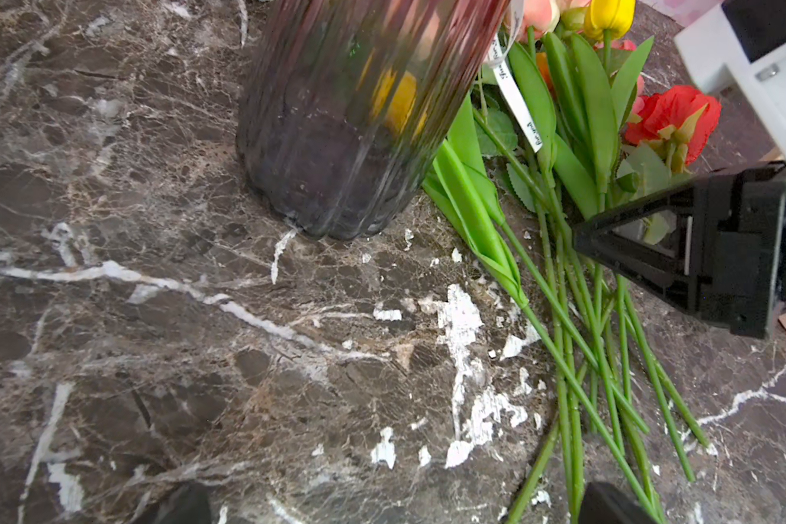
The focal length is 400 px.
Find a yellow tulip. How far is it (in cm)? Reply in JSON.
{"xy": [613, 0], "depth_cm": 30.0}
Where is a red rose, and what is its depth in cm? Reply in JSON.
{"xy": [672, 106], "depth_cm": 38.0}
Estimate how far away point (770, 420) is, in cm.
36.5
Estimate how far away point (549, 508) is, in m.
0.24
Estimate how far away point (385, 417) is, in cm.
21.7
